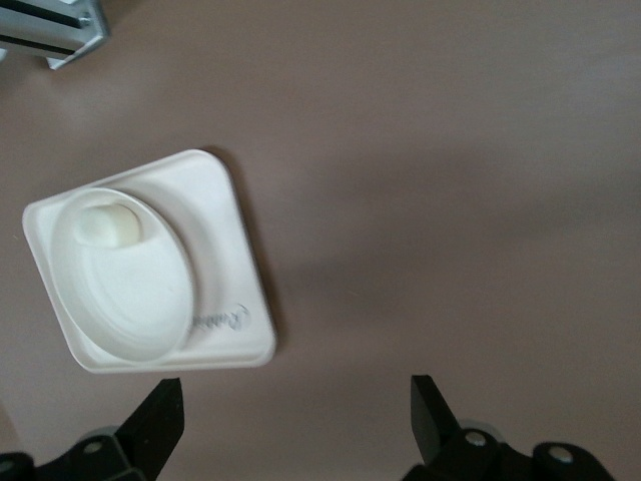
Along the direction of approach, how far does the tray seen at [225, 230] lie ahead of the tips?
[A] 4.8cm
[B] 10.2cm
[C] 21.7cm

[C] 21.7cm

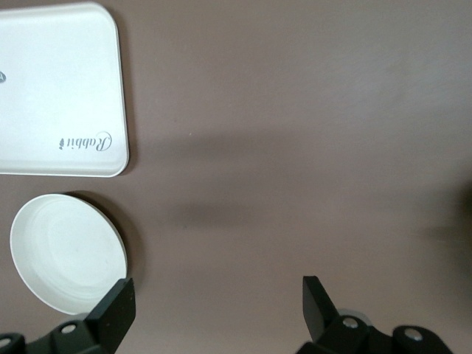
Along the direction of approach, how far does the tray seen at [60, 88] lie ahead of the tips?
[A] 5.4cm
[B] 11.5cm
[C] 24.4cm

[C] 24.4cm

